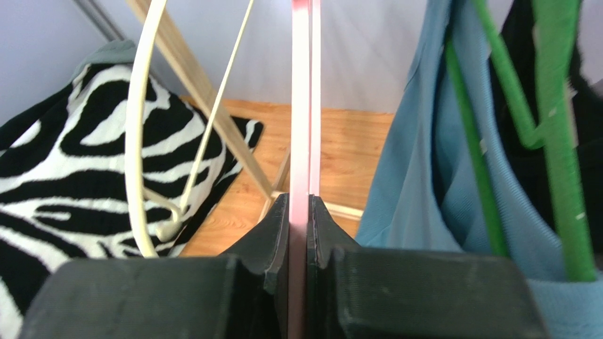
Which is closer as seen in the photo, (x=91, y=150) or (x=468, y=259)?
(x=468, y=259)

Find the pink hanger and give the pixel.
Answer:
(304,106)

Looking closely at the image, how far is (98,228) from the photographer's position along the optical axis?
49.1cm

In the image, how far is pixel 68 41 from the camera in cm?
60.0

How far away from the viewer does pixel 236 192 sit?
0.68 meters

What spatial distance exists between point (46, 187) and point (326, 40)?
531mm

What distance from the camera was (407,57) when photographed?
0.56 m

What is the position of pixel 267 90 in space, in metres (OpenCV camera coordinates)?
(-0.073, -0.192, 0.746)

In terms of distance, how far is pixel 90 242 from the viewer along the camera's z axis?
483 millimetres

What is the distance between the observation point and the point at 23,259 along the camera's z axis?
1.428 feet

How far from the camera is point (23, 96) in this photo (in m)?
0.53

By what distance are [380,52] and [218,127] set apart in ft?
1.13

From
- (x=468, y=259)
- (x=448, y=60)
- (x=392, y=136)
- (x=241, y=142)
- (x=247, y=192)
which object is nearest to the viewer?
(x=468, y=259)

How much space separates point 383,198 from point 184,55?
0.35 m

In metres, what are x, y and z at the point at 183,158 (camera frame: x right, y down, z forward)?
(-0.220, -0.018, 0.587)

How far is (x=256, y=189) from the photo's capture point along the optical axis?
676 millimetres

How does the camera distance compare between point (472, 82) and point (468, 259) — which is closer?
point (468, 259)

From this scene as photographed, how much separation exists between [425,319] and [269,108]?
77.3 cm
